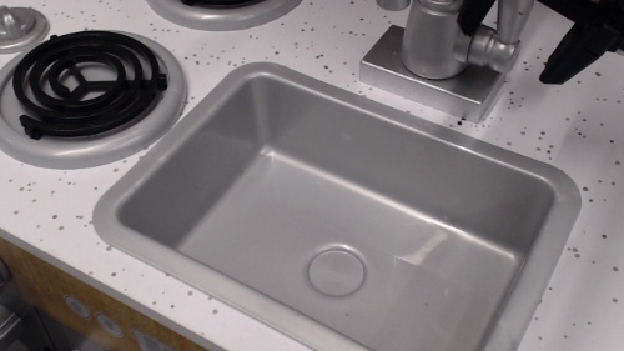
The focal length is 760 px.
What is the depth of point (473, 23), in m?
0.413
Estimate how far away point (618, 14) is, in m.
0.382
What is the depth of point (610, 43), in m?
0.385
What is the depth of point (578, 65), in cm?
40.2
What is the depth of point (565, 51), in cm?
41.3
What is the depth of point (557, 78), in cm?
41.4
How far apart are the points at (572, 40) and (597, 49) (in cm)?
2.5
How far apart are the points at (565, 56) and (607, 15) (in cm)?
3.1
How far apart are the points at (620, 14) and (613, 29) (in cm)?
0.9
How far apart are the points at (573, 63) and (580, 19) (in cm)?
2.3
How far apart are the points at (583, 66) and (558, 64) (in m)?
0.016
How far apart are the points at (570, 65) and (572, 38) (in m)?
0.022
